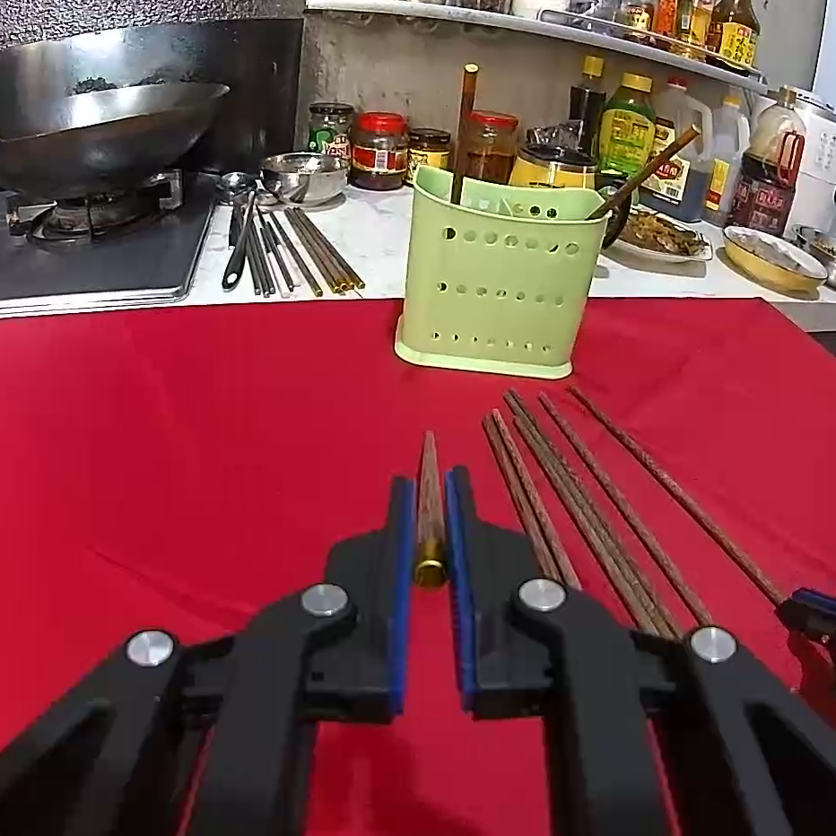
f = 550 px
estimated depth of the red tablecloth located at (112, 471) - 29.0cm
the holder width - 13.4cm
the holder observed depth - 38.6cm
